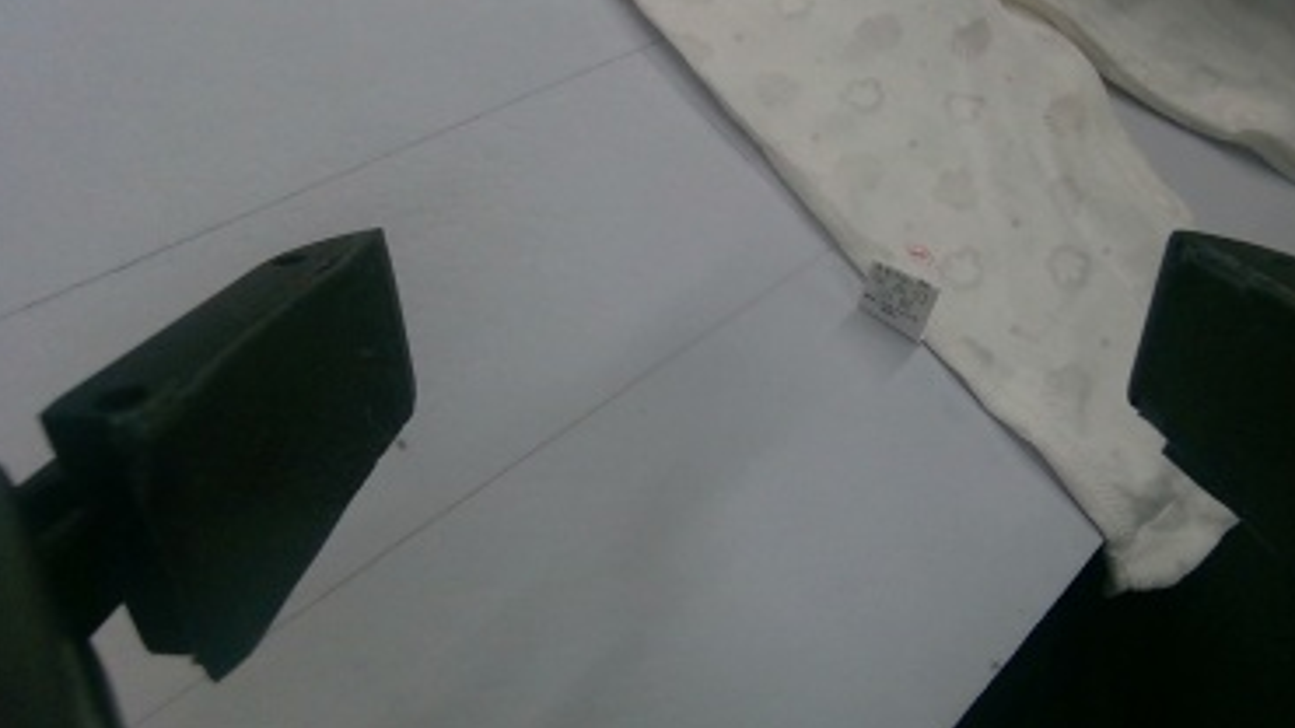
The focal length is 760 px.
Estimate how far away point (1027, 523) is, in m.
0.20
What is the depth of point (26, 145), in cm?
18.4
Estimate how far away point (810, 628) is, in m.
0.17
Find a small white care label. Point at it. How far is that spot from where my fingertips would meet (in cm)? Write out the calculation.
Where the fingertips would meet: pixel (750, 296), depth: about 10.8 cm
Small white care label: pixel (901, 299), depth: about 20.4 cm
Ahead = object depth - fingertip depth = 20.4 - 10.8 = 9.6 cm
Right of the fingertips: about 4.5 cm
Down from the fingertips: about -0.3 cm
Distance = sqrt(ahead^2 + right^2 + down^2) = sqrt(9.6^2 + 4.5^2 + (-0.3)^2) = 10.6 cm
